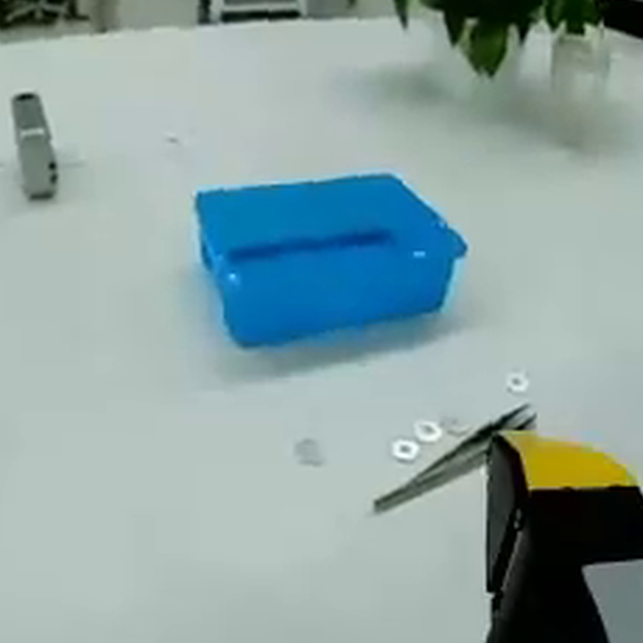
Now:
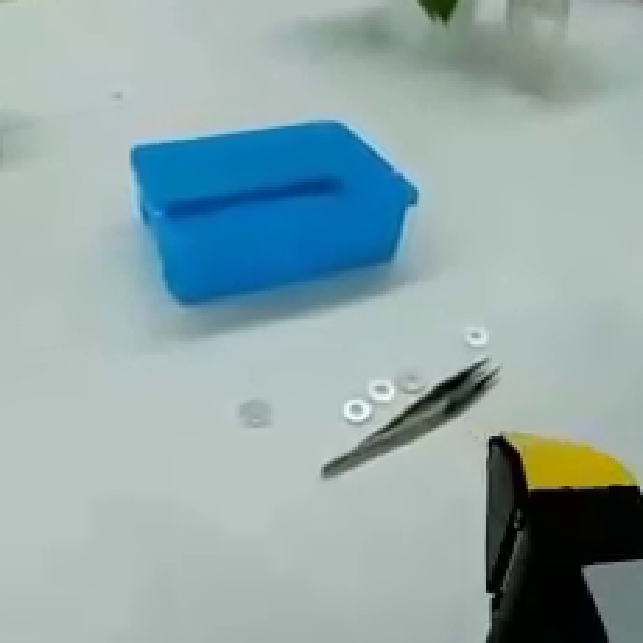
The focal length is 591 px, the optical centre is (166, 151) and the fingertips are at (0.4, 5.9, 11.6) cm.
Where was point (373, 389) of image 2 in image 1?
[419, 430]
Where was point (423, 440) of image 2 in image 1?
[467, 478]
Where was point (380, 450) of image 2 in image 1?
[427, 487]
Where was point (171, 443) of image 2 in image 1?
[226, 478]
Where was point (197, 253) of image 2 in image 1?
[256, 297]
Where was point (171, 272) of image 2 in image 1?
[231, 315]
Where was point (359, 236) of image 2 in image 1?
[409, 285]
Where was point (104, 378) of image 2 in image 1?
[162, 415]
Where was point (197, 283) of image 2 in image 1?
[254, 327]
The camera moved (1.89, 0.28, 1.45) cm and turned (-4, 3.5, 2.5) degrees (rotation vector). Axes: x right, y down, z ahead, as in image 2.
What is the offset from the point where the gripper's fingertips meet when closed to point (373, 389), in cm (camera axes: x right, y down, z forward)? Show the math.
In image 1: (419, 430)
Lens distortion: too large to triangulate
Depth ≈ 28.1 cm
Right of the camera ≈ 10.9 cm
Down from the camera ≈ 12.6 cm
Offset = (right, down, depth) - fingertips = (10.9, 12.6, 28.1) - (0.4, 5.9, 11.6) = (10.5, 6.7, 16.5) cm
Would closing now pinch that exact spot? no
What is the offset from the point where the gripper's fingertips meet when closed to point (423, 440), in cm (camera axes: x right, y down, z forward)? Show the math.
In image 1: (467, 478)
Lens distortion: too large to triangulate
Depth ≈ 24.9 cm
Right of the camera ≈ 12.8 cm
Down from the camera ≈ 14.4 cm
Offset = (right, down, depth) - fingertips = (12.8, 14.4, 24.9) - (0.4, 5.9, 11.6) = (12.4, 8.5, 13.3) cm
Would closing now pinch that exact spot? no
